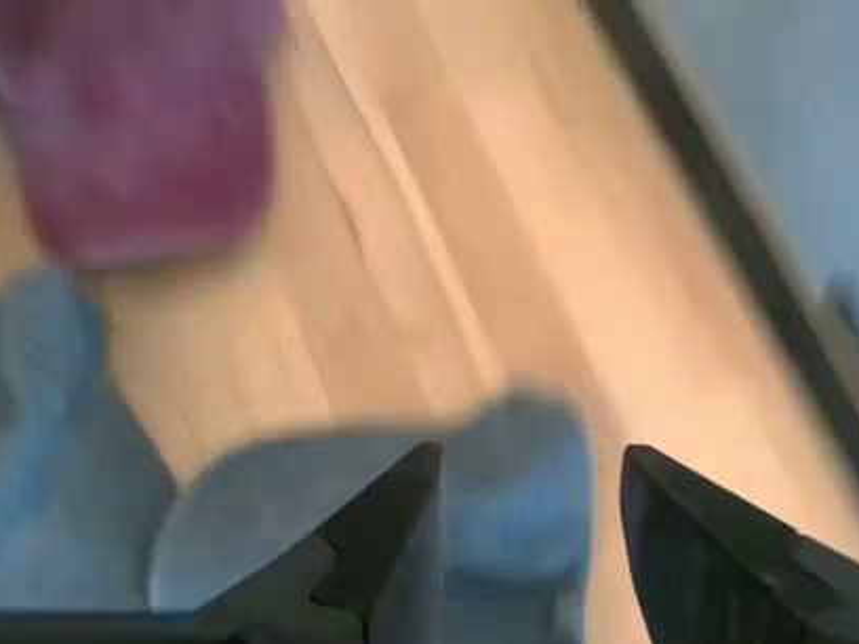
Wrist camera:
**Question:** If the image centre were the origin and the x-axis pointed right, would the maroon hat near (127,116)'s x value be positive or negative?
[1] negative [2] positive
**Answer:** 1

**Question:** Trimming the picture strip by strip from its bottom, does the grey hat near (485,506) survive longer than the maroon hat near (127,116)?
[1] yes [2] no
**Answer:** 2

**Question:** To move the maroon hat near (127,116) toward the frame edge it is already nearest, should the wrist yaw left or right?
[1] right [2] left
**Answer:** 1

